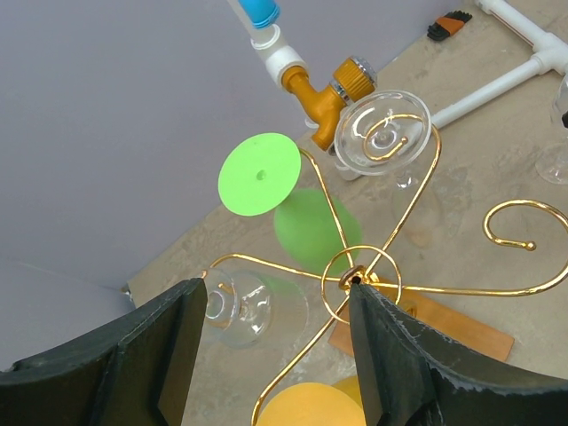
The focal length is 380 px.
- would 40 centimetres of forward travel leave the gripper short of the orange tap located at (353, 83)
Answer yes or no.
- no
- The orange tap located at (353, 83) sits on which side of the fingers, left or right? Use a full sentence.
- To bring the tool in line with the orange tap located at (353, 83), nudge it right.
